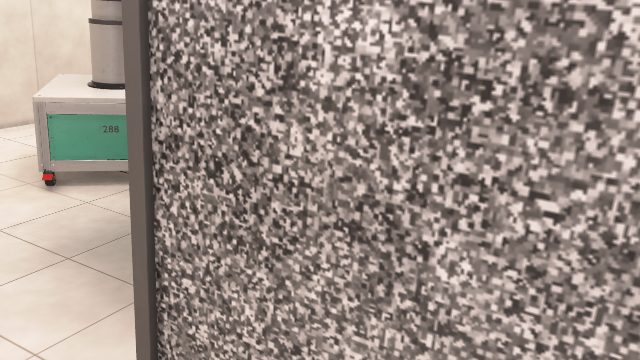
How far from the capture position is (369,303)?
410 mm

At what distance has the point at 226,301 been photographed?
19.03 inches

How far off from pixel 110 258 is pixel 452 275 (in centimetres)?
130.7

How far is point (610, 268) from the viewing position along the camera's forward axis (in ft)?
1.055

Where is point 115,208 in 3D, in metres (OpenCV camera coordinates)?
(-0.661, 0.092, 1.840)

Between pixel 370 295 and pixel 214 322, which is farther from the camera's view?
pixel 214 322

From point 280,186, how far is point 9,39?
2725 mm

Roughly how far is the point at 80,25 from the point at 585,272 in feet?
10.192

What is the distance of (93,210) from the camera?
1812mm

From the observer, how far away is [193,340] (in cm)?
51.7

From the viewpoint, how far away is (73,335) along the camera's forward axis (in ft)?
3.824

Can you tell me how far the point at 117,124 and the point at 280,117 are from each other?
1709 millimetres

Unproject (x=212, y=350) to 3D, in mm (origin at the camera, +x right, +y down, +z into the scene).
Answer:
(-96, 152, 507)

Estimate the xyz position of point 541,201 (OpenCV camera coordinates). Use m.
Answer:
(0.129, 0.013, 0.332)

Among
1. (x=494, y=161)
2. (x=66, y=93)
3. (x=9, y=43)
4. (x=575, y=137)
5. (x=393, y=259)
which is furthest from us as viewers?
(x=9, y=43)

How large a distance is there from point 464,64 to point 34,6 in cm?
290.2

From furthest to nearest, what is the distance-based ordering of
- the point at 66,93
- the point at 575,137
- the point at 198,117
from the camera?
the point at 66,93, the point at 198,117, the point at 575,137

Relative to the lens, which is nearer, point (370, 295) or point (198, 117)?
point (370, 295)

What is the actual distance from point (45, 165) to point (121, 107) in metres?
0.329

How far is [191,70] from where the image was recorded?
0.443 metres

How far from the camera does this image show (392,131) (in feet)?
1.212

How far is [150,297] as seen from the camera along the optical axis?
0.522 meters

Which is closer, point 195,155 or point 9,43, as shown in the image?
point 195,155
